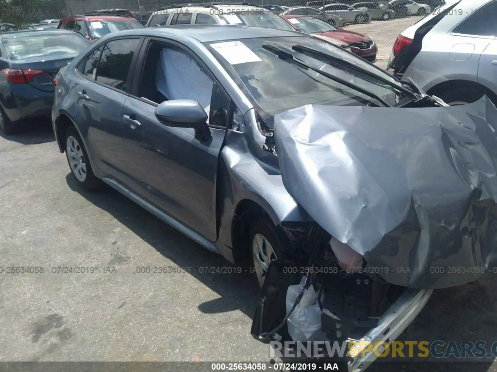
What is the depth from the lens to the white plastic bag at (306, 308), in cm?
228.3
